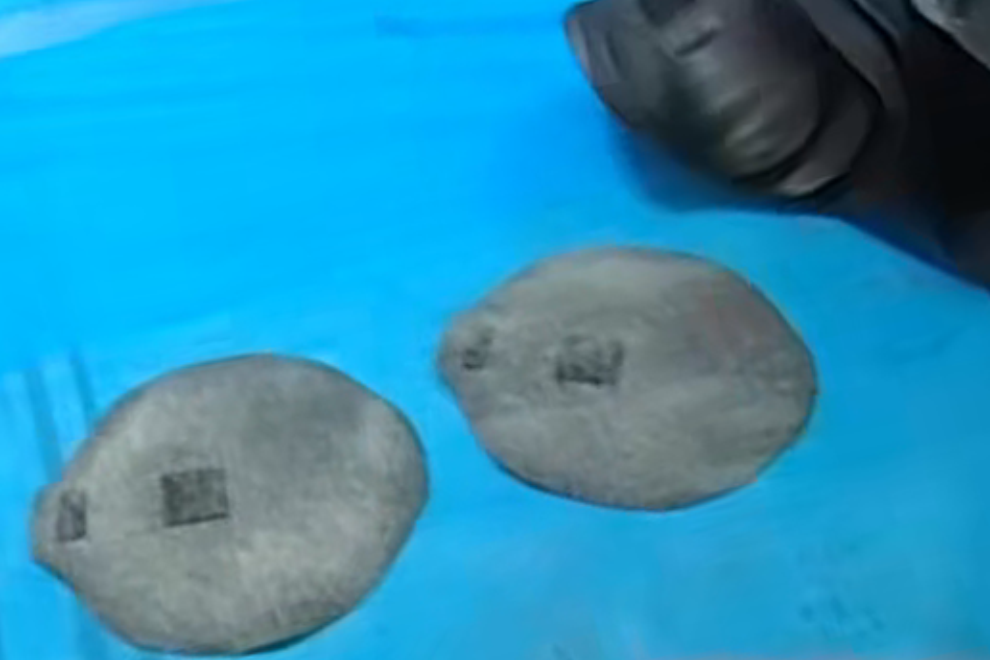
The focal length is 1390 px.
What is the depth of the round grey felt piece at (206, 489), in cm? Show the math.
Edge pixels: (33, 507), (424, 507)
Real size ≈ 16.2 cm
Size in pixels = 424 - 33 = 391 px
Distance = focal length × real size / size in pixels = 1390 × 16.2 / 391 = 57.6 cm
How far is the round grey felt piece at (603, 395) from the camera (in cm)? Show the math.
Edge pixels: (436, 370), (817, 372)
Real size ≈ 16.6 cm
Size in pixels = √((817 - 436)² + (372 - 370)²) = 381 px
Distance = focal length × real size / size in pixels = 1390 × 16.6 / 381 = 60.6 cm
